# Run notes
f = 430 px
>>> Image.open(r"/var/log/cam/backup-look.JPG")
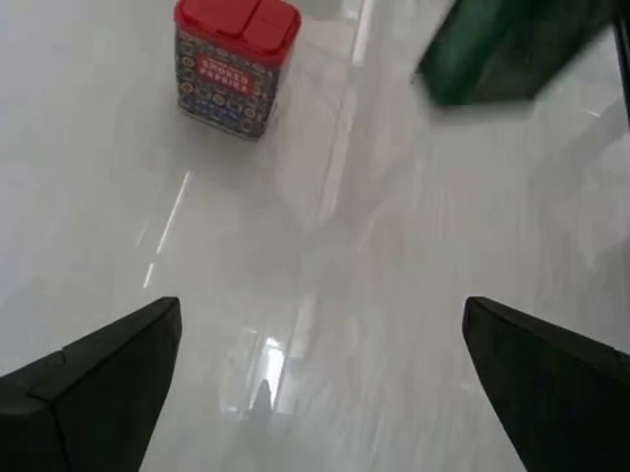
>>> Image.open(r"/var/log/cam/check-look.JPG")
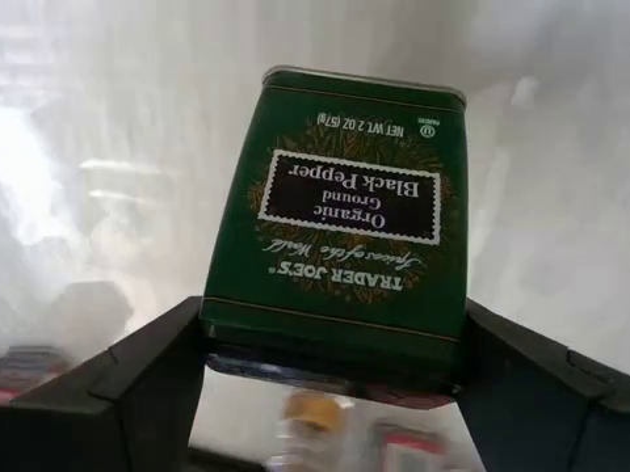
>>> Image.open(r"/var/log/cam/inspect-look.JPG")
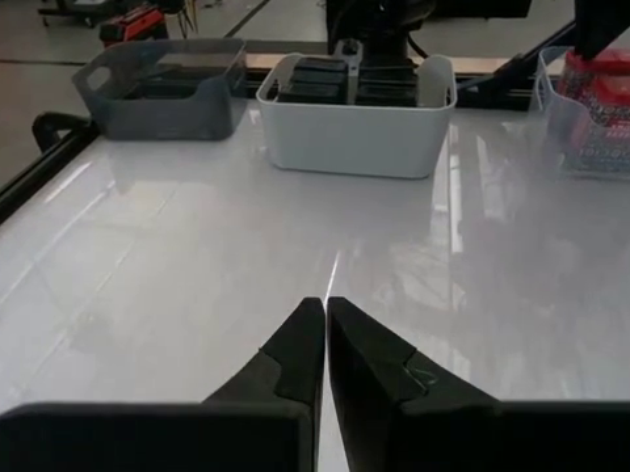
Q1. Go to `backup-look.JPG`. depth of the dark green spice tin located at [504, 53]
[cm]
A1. Looks like 15.0 centimetres.

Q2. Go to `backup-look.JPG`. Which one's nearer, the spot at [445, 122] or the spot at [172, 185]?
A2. The spot at [172, 185] is closer to the camera.

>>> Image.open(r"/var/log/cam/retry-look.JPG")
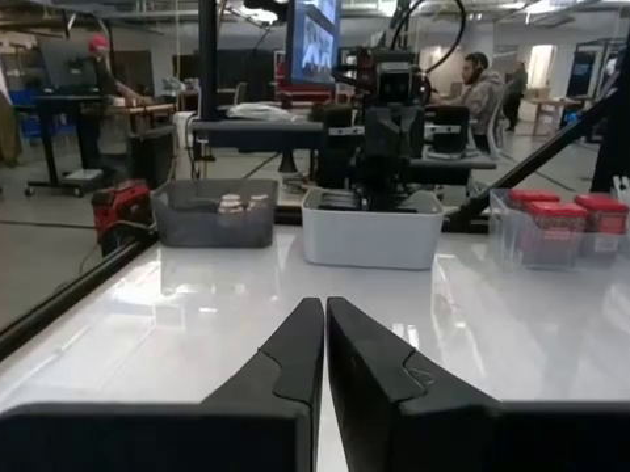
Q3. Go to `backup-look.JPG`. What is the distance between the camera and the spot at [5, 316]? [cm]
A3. It's 21.7 centimetres away.

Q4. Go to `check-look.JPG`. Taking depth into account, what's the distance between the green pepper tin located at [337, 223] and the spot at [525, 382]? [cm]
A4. They're about 4.5 centimetres apart.

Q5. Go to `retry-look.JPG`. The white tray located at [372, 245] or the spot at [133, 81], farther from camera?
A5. The more distant is the spot at [133, 81].

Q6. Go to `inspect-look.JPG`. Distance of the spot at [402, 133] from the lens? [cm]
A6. That's 40.5 centimetres.

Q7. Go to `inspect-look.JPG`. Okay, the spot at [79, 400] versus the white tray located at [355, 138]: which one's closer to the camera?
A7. The spot at [79, 400], by the look of it.

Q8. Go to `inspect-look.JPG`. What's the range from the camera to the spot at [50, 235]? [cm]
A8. 40.0 centimetres, roughly.

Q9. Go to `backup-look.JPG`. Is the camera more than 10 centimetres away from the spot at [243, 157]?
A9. yes

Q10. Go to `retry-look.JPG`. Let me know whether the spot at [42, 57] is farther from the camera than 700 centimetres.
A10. no

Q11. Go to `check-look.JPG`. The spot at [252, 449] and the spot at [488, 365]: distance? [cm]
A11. About 31.7 centimetres.

